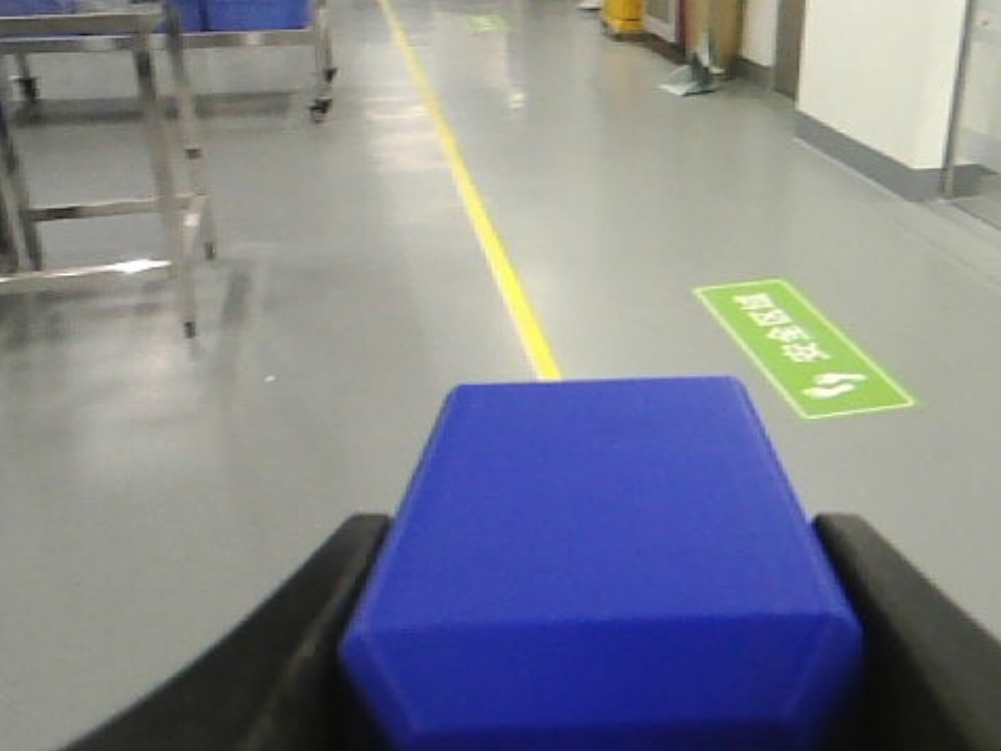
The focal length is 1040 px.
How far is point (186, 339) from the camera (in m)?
2.530
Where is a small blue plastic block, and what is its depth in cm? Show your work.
Position in the image: (600, 644)
Edge pixels: (350, 626), (859, 626)
Apparent span = 859 - 350 = 509 px
True span ~ 4.6 cm
Distance = focal length * true span / apparent span = 1040 * 4.6 / 509 = 9.4 cm
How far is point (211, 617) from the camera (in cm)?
162.6
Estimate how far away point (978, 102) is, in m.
3.329
